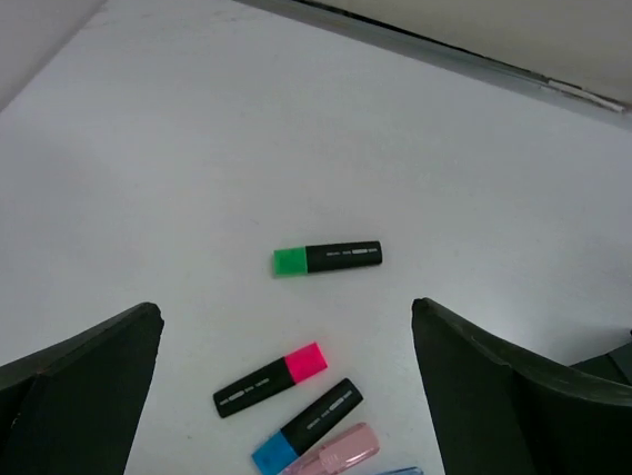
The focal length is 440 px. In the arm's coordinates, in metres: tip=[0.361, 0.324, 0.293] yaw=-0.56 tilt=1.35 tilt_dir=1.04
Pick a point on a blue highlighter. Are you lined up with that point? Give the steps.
Blue highlighter: at (308, 428)
Going straight down, the gripper lands at: (334, 409)
Offset right in the image: about -0.022 m
Offset up in the image: about -0.015 m
Image right, in the arm's axes = (cos(yaw), sin(yaw)) = (cos(-0.56), sin(-0.56)) = (0.847, -0.531)
Image up, in the arm's axes = (-sin(yaw), cos(yaw)) = (0.531, 0.847)
Move = offset right * image right + offset up * image up = -0.022 * (0.847, -0.531) + (-0.015) * (0.531, 0.847) = (-0.027, -0.001) m
Goal = tip + move = (0.361, 0.324) + (-0.027, -0.001) = (0.334, 0.323) m
Distance to move = sqrt((-0.027)^2 + (-0.001)^2) = 0.027 m
Lined up (within 0.02 m)? 0.027 >= 0.02, so no
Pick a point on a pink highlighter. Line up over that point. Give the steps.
Pink highlighter: at (271, 384)
Going straight down, the gripper lands at: (334, 409)
Offset right in the image: about -0.054 m
Offset up in the image: about 0.022 m
Image right, in the arm's axes = (cos(yaw), sin(yaw)) = (cos(-0.56), sin(-0.56)) = (0.847, -0.531)
Image up, in the arm's axes = (-sin(yaw), cos(yaw)) = (0.531, 0.847)
Move = offset right * image right + offset up * image up = -0.054 * (0.847, -0.531) + 0.022 * (0.531, 0.847) = (-0.034, 0.047) m
Goal = tip + move = (0.361, 0.324) + (-0.034, 0.047) = (0.327, 0.371) m
Distance to move = sqrt((-0.034)^2 + 0.047^2) = 0.058 m
Lined up before moving (within 0.02 m)? 0.058 >= 0.02, so no
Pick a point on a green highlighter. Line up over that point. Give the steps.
Green highlighter: at (327, 258)
Going straight down, the gripper lands at: (334, 409)
Offset right in the image: about 0.001 m
Offset up in the image: about 0.134 m
Image right, in the arm's axes = (cos(yaw), sin(yaw)) = (cos(-0.56), sin(-0.56)) = (0.847, -0.531)
Image up, in the arm's axes = (-sin(yaw), cos(yaw)) = (0.531, 0.847)
Move = offset right * image right + offset up * image up = 0.001 * (0.847, -0.531) + 0.134 * (0.531, 0.847) = (0.072, 0.113) m
Goal = tip + move = (0.361, 0.324) + (0.072, 0.113) = (0.433, 0.437) m
Distance to move = sqrt(0.072^2 + 0.113^2) = 0.134 m
Lined up before moving (within 0.02 m)? 0.134 >= 0.02, so no
